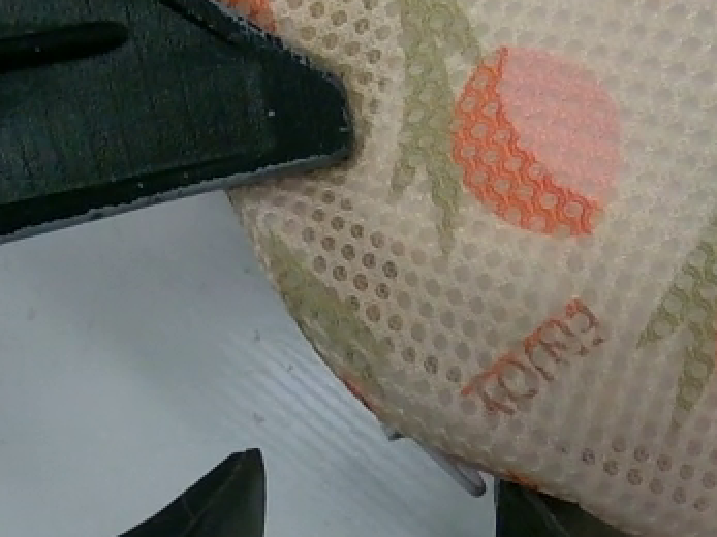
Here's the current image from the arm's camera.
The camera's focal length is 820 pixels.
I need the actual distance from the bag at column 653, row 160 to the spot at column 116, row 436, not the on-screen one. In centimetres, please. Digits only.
19.4

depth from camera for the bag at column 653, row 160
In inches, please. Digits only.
4.5

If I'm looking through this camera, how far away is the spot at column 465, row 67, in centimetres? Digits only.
12.1

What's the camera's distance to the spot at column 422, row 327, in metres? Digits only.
0.124

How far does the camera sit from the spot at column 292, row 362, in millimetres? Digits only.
234

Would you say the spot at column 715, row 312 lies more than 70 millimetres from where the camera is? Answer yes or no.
yes

